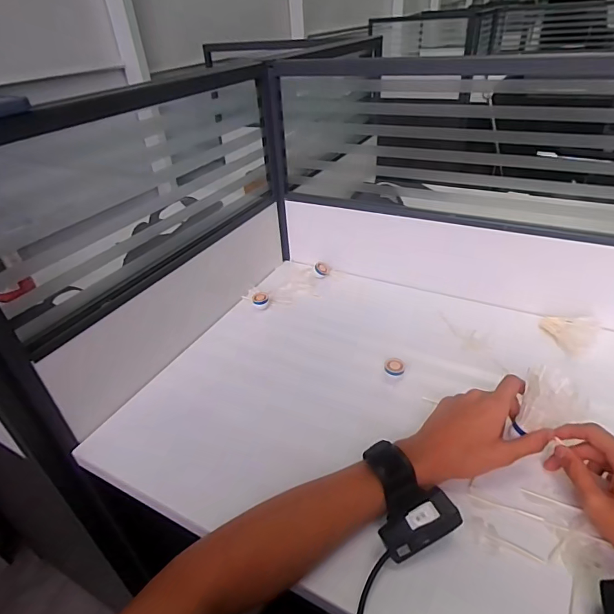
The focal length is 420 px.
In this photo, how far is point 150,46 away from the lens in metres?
1.073

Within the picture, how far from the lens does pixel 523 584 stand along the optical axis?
35.9 centimetres

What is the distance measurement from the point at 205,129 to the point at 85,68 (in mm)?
369

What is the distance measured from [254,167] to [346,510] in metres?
0.602

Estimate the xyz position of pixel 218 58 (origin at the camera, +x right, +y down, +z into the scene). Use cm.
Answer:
(-25.9, -72.3, 122.7)

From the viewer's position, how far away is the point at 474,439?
0.414 m

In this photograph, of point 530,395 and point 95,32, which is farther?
point 95,32

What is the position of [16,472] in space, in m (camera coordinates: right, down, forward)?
(-0.795, 0.452, 1.155)

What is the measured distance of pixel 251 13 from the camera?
4.432ft

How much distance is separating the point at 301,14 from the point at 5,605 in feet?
7.082

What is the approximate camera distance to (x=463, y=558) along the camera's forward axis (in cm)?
37.7

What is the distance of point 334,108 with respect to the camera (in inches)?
31.70

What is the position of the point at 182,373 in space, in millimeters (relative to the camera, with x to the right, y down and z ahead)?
(-184, 98, 623)

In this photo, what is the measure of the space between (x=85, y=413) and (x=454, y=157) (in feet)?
2.949

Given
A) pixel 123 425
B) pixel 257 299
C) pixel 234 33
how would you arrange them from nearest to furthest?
pixel 123 425 < pixel 257 299 < pixel 234 33

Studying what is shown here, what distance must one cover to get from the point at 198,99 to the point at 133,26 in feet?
0.787

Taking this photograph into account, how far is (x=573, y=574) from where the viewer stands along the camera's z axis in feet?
1.187

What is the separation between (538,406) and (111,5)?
1.242 metres

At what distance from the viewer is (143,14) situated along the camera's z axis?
41.31 inches

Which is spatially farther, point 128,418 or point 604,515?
point 128,418

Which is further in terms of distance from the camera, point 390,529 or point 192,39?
point 192,39

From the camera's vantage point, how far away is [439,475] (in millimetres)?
409

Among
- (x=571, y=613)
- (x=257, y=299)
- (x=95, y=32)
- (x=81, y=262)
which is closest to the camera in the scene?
(x=571, y=613)
